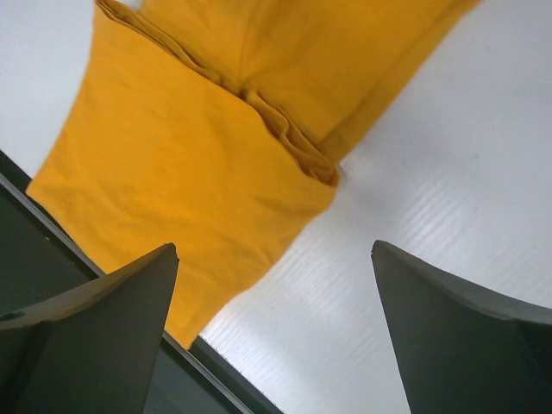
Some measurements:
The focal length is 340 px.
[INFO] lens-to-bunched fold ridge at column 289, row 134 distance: 0.23 m.
